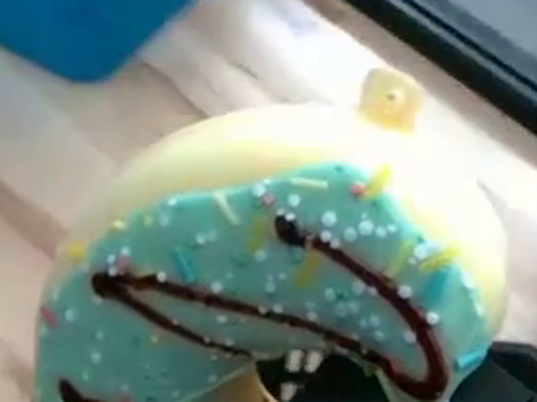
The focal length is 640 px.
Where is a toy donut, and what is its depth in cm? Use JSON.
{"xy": [284, 235], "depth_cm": 7.9}
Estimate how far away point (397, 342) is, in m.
0.08
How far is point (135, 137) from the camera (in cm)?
32.1
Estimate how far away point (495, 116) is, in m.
0.37
